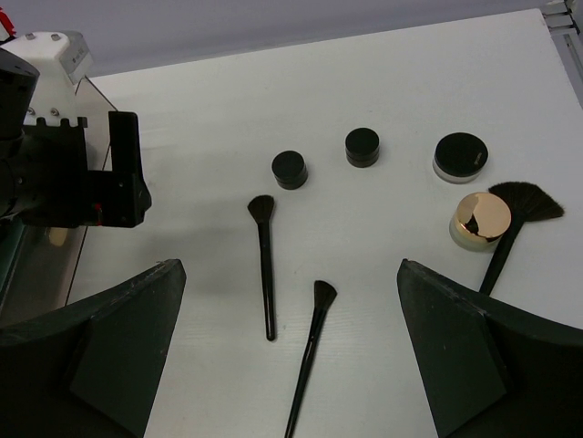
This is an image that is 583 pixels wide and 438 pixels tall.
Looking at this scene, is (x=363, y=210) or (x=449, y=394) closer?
(x=449, y=394)

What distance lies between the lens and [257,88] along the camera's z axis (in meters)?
0.593

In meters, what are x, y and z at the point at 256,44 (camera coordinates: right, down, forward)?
(-0.059, -0.320, 0.659)

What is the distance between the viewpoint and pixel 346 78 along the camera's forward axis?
56.4 centimetres

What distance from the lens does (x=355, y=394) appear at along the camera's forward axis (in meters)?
0.381

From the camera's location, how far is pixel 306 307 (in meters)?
0.430

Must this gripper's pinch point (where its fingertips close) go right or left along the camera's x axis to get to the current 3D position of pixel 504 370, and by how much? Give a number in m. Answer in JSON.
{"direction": "right", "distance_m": 0.045}

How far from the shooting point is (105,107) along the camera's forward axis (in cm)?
64.2

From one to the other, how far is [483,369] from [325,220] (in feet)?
1.282

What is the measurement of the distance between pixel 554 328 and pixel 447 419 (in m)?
0.044

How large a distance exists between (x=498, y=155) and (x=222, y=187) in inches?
14.79

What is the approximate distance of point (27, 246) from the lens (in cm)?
46.4

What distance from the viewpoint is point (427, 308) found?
0.379ft

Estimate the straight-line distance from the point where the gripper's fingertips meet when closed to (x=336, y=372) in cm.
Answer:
29.2

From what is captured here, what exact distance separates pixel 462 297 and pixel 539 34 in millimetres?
616

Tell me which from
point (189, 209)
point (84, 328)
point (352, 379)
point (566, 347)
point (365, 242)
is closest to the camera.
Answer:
point (566, 347)

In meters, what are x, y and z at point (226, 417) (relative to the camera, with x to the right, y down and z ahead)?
(-0.069, 0.223, 0.397)

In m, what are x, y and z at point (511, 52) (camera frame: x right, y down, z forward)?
(0.330, -0.244, 0.525)

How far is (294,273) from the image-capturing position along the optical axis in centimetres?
45.0

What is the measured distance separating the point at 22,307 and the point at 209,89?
0.424 metres

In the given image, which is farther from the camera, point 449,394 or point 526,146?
point 526,146

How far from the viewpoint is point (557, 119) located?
0.466 metres

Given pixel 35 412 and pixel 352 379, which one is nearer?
pixel 35 412

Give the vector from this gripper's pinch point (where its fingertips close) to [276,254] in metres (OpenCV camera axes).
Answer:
(-0.015, 0.026, 0.317)

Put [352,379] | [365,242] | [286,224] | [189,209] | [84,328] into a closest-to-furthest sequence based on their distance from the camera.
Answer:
[84,328] < [352,379] < [365,242] < [286,224] < [189,209]

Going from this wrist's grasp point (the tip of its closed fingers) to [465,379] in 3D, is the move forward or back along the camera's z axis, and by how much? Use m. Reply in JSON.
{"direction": "back", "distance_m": 0.058}

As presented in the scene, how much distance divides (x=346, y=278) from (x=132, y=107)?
0.484 metres
